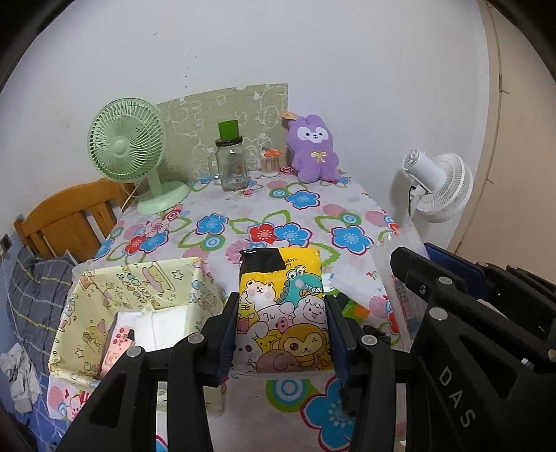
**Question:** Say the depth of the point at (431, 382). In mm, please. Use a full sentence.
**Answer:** The range from the camera to the point at (431, 382) is 41 millimetres.

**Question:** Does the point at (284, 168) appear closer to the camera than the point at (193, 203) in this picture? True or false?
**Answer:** false

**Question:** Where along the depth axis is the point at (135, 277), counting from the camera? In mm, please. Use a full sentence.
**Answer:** From the viewpoint of this photo, the point at (135, 277) is 220 millimetres away.

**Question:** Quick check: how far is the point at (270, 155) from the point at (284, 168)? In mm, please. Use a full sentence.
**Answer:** The Euclidean distance from the point at (270, 155) to the point at (284, 168) measures 121 millimetres.

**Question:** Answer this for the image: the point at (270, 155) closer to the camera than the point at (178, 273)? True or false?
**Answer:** false

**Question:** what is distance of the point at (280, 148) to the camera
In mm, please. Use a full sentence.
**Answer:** The estimated depth of the point at (280, 148) from the camera is 648 millimetres.

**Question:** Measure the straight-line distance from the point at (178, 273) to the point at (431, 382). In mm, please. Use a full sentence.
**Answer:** The point at (431, 382) lies at a distance from the point at (178, 273) of about 244 millimetres.

